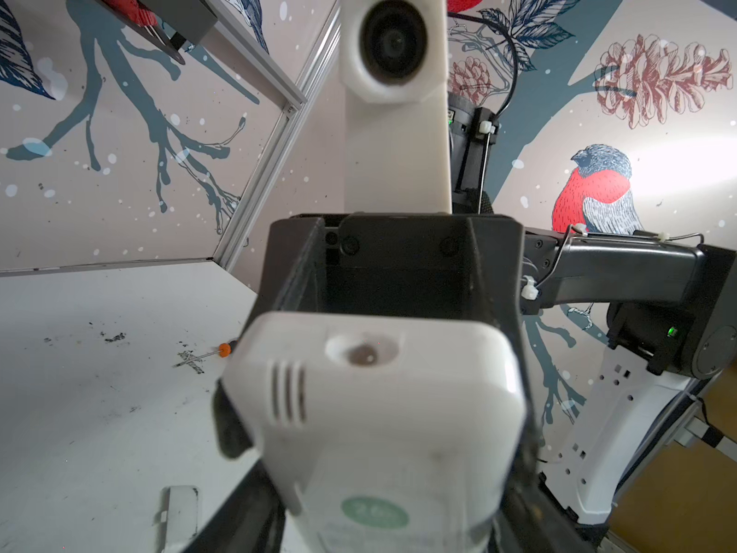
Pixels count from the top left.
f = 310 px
1. How distant is the point at 37,49 from the point at 288,51?
1: 124.5 centimetres 2: 41.5 centimetres 3: 215.7 centimetres 4: 71.9 centimetres
2
2. At what distance from the camera does the point at 288,51 appear?
1: 65.5 centimetres 2: 22.5 centimetres 3: 45.9 centimetres 4: 32.1 centimetres
1
3. the depth at the point at 65,420?
1: 30.5 centimetres 2: 44.1 centimetres 3: 21.2 centimetres
1
4. the depth at the point at 43,220?
1: 45.0 centimetres 2: 20.6 centimetres
1
5. When you look at this photo, can you tell me which of the two, the point at 37,49 or the point at 126,138, is positioned farther away from the camera that took it?
1: the point at 126,138 2: the point at 37,49
1
6. Work out how far the point at 716,130 is from the camera's viewpoint.
1: 33.2 centimetres 2: 92.6 centimetres 3: 55.4 centimetres
3
7. How much distance separates the camera from the point at 735,29?
1: 53.0 centimetres 2: 104.7 centimetres
1
